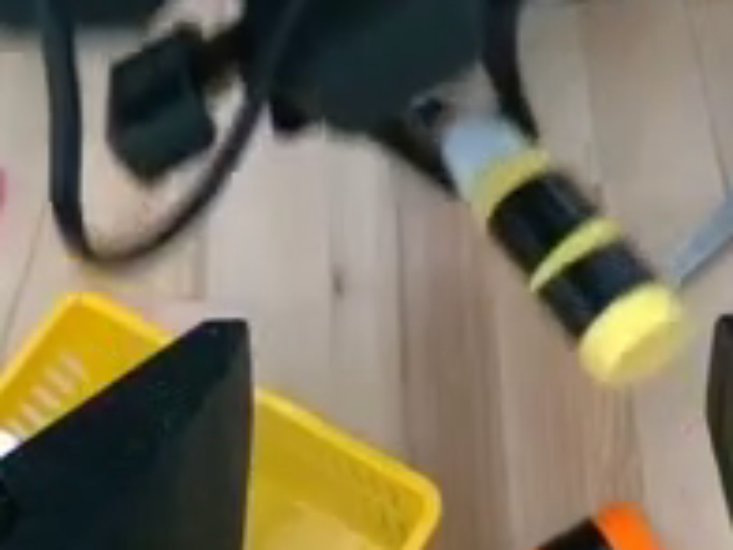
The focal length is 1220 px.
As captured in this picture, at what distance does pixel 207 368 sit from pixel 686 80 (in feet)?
1.332

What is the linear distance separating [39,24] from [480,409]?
0.221m

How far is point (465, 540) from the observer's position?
15.86 inches

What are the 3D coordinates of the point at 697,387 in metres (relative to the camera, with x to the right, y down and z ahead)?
(0.111, 0.037, 0.409)

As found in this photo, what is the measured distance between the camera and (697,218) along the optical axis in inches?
17.25

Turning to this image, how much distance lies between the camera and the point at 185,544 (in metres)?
0.083

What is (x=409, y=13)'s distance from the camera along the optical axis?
283mm

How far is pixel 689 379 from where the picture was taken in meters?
0.410

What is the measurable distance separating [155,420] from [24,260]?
43.5cm

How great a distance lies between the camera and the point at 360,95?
0.301 metres

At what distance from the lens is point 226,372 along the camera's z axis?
94 millimetres

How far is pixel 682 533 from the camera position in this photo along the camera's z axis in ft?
1.274

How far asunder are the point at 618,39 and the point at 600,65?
1.5 cm

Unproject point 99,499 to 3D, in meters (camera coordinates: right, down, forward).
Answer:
(-0.015, 0.013, 0.072)

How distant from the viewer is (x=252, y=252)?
47.5 cm

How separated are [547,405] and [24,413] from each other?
0.578ft

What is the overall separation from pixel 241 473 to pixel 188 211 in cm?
27.0

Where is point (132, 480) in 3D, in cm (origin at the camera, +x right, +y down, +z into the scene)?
(-1.4, 1.2, 7.4)
